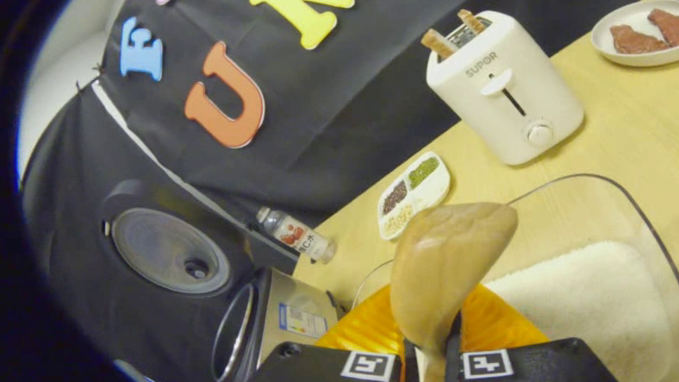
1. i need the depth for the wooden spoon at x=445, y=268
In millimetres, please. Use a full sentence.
Seen from the camera, the wooden spoon at x=445, y=268 lies at a depth of 74 millimetres.
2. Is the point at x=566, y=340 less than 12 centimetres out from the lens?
Yes
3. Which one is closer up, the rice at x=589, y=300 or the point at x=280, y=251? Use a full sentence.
In the comparison between the rice at x=589, y=300 and the point at x=280, y=251, the closer to the camera is the rice at x=589, y=300.
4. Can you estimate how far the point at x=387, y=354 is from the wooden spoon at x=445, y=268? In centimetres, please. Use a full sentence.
Taking depth into account, the wooden spoon at x=445, y=268 and the point at x=387, y=354 are 3.8 centimetres apart.
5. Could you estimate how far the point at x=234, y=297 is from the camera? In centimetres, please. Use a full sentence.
Relative to the camera, the point at x=234, y=297 sits at a depth of 44.8 centimetres.
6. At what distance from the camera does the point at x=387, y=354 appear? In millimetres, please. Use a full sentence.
Along the camera's viewing axis, the point at x=387, y=354 is 73 millimetres out.
